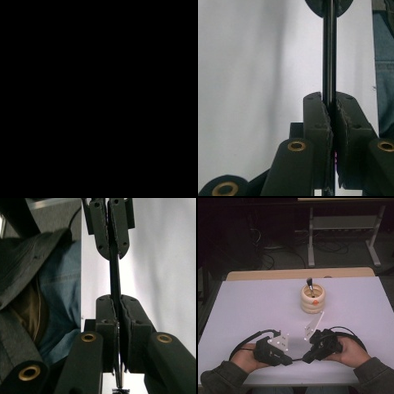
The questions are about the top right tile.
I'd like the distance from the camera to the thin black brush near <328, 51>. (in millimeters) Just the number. 89
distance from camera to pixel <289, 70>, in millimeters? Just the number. 176
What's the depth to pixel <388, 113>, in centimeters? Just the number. 28.8
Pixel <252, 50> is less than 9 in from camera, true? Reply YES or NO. YES
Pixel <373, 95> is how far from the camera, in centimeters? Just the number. 17.2
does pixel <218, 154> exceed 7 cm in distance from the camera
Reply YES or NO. YES
